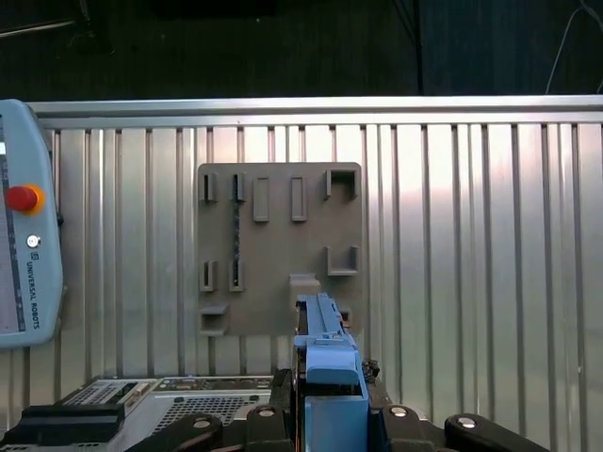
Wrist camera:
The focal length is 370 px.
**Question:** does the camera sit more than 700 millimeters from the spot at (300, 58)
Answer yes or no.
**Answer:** yes

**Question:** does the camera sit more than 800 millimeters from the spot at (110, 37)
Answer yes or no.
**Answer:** yes

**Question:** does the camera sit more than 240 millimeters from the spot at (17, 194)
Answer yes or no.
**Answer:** yes

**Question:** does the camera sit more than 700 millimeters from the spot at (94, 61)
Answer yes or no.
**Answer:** yes

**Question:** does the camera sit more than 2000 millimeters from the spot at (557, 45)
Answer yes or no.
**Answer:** no

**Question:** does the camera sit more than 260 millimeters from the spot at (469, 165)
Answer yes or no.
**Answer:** yes

